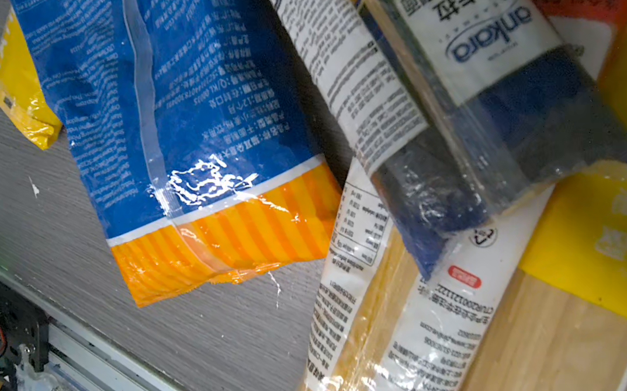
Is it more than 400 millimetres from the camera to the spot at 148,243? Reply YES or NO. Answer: NO
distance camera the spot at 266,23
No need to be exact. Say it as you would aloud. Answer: Two hundred five millimetres
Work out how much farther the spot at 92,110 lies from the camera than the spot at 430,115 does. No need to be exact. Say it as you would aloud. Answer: One hundred eight millimetres
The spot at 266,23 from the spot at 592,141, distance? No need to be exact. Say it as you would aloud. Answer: One hundred fifty-five millimetres
